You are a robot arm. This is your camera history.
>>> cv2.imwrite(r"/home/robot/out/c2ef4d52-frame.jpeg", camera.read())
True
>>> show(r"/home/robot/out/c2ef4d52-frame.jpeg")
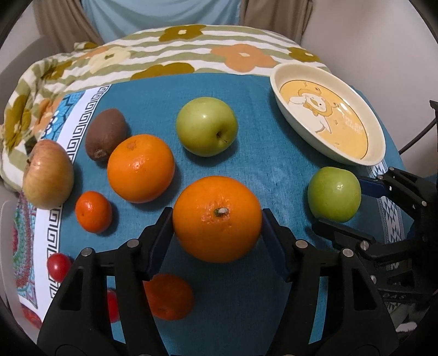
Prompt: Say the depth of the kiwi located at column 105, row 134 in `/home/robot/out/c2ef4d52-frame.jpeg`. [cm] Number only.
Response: 13.5

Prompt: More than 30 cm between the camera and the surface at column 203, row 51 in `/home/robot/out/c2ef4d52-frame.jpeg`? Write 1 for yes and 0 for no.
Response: 1

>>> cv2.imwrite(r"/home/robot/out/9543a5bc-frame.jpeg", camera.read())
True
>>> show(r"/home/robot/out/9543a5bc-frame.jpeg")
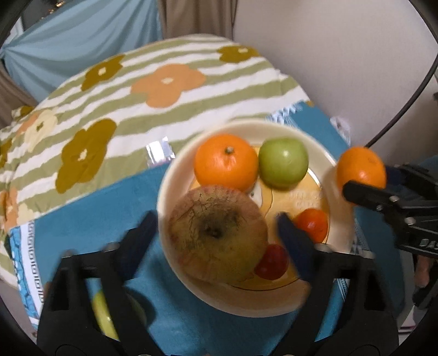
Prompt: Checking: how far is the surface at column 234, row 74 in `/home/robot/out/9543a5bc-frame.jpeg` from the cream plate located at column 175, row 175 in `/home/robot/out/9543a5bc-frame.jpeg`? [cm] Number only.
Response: 58.7

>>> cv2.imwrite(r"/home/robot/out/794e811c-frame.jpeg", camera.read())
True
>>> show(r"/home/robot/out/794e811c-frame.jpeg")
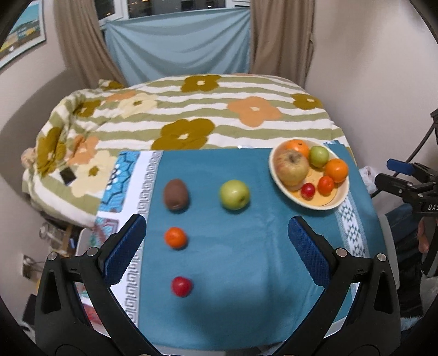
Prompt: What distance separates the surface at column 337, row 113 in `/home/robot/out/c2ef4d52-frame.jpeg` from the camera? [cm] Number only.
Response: 20.7

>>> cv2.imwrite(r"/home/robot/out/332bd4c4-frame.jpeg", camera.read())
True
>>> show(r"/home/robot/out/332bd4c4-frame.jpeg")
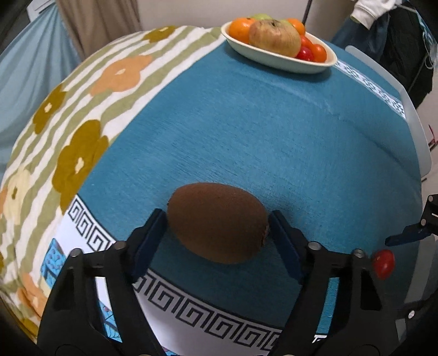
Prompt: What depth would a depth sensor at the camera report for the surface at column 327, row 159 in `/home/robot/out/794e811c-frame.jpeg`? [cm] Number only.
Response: 33.2

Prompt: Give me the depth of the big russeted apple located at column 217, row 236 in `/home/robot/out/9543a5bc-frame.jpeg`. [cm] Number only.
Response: 9.2

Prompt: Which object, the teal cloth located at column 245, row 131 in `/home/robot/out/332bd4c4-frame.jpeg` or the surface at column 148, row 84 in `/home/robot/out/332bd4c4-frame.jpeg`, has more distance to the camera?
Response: surface at column 148, row 84 in `/home/robot/out/332bd4c4-frame.jpeg`

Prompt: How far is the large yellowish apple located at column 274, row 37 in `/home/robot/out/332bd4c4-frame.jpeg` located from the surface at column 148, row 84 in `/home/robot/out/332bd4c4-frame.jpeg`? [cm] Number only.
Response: 47.0

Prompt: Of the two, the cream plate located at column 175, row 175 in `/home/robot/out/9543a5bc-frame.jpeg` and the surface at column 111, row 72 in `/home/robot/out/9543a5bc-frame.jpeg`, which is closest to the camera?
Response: cream plate located at column 175, row 175 in `/home/robot/out/9543a5bc-frame.jpeg`

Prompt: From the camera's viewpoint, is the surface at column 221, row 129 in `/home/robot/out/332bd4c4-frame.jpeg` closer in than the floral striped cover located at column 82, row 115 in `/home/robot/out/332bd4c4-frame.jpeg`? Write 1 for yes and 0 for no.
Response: 1

